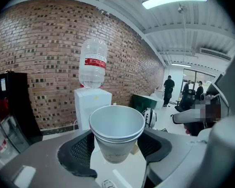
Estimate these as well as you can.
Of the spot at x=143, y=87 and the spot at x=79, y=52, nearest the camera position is the spot at x=79, y=52.
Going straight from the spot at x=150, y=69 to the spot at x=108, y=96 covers 2268 millimeters.
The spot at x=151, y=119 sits 1014 millimeters from the camera.
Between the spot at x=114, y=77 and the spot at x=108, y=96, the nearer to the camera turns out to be the spot at x=108, y=96.
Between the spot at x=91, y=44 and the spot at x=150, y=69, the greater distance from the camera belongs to the spot at x=150, y=69.
